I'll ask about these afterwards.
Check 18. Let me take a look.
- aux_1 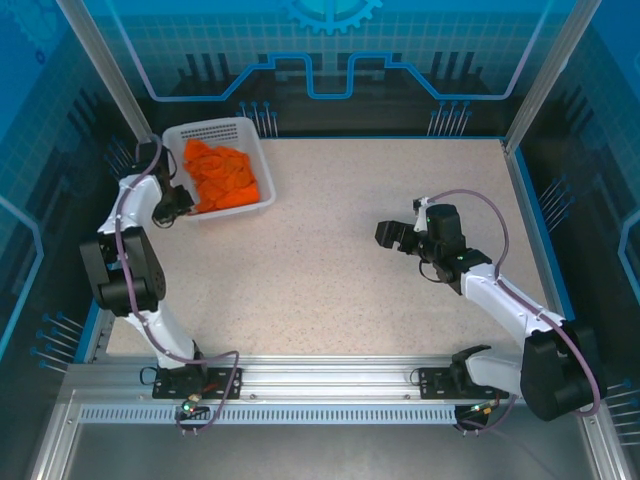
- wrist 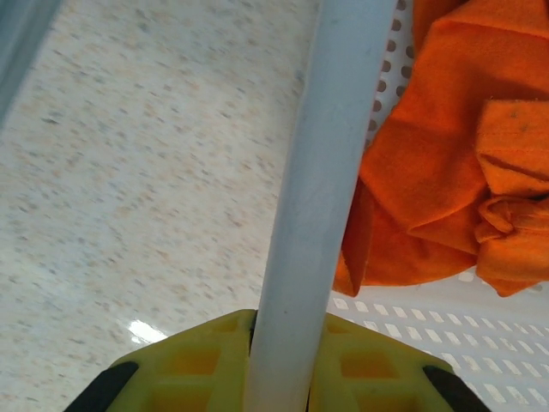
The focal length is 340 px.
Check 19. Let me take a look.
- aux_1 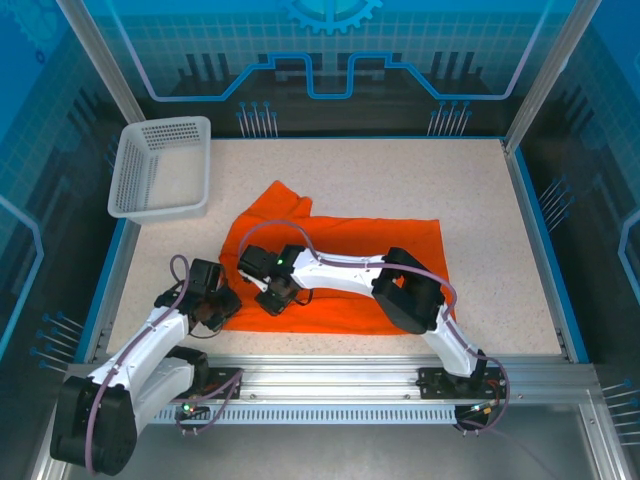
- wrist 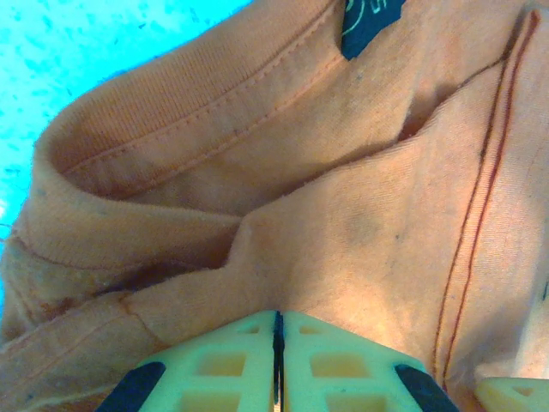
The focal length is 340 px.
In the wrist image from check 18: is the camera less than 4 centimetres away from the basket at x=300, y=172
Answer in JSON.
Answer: {"estimate": false}
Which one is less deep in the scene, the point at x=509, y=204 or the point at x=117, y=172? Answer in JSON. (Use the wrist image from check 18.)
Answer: {"estimate": "point at x=509, y=204"}
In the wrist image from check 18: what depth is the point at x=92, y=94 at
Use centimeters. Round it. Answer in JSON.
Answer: {"estimate_cm": 17}
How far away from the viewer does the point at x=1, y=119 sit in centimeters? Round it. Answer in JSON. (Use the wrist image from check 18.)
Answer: {"estimate_cm": 17}
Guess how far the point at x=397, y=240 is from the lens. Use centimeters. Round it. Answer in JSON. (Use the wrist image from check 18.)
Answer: {"estimate_cm": 14}
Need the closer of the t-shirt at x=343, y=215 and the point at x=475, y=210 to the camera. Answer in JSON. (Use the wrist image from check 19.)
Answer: {"estimate": "t-shirt at x=343, y=215"}
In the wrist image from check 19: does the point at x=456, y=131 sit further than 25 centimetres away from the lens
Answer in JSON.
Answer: {"estimate": false}
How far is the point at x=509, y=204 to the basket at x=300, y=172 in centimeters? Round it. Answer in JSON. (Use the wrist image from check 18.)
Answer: {"estimate_cm": 11}
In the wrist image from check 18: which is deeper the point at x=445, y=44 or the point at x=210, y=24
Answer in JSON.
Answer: {"estimate": "point at x=210, y=24"}
